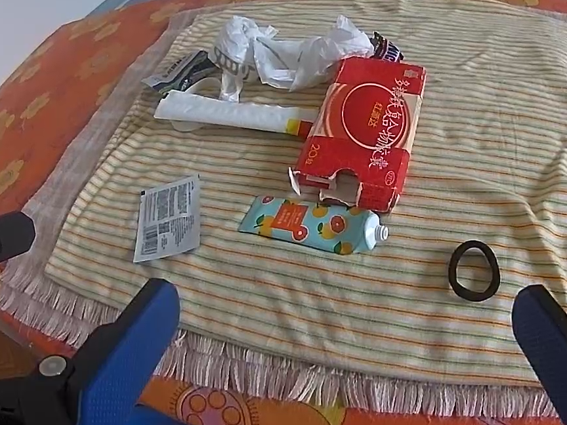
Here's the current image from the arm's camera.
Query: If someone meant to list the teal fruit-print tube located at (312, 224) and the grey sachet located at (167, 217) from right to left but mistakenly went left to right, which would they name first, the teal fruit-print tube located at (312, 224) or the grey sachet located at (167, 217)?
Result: the grey sachet
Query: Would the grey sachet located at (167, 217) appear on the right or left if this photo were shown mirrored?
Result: right
